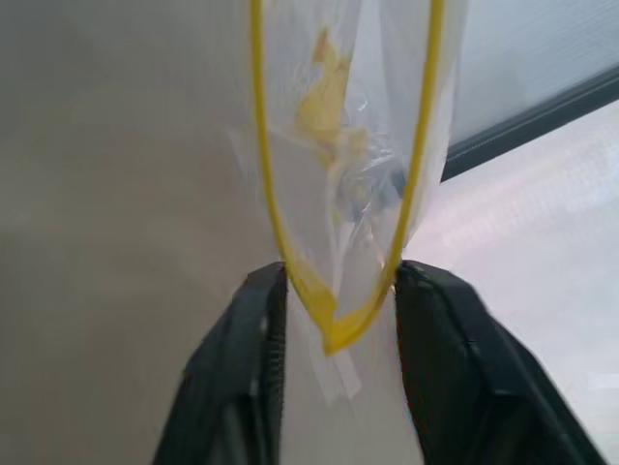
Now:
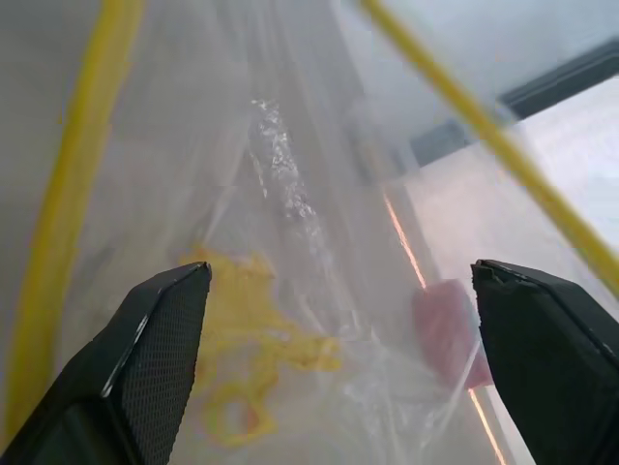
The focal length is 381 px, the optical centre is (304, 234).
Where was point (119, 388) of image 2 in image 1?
on the gripper
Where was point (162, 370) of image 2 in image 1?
on the gripper
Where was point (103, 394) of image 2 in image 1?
on the gripper
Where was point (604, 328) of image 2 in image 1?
on the gripper
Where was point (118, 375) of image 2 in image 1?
on the gripper
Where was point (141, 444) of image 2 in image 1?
on the gripper
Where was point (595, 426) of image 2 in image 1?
on the gripper
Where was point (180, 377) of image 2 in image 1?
on the gripper
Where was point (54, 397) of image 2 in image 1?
on the gripper
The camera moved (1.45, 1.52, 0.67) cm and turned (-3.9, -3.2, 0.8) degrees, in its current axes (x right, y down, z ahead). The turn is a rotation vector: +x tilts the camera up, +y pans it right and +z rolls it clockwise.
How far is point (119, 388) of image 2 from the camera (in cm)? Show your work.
Match in image 1: it moves with the camera, so can't triangulate
Depth by eye ~ 5.8 cm
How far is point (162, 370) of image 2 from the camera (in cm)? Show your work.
Match in image 1: it moves with the camera, so can't triangulate
Depth by eye ~ 7.2 cm
